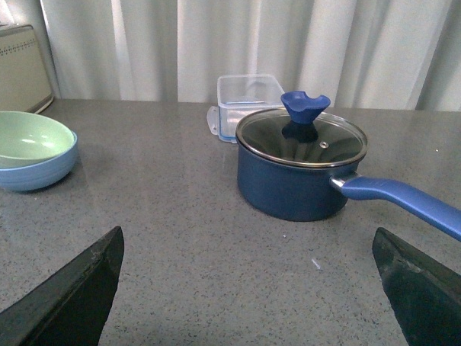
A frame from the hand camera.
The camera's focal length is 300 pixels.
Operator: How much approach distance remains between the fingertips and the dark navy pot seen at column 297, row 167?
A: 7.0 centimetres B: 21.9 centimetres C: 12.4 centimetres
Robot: B
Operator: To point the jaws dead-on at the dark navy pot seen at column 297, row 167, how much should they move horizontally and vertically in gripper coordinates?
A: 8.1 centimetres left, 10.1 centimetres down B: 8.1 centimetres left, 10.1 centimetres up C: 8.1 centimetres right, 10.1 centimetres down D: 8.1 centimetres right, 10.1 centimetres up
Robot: C
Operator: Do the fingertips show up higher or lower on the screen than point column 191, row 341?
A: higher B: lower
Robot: A
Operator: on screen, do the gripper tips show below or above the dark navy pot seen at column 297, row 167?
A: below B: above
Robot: A
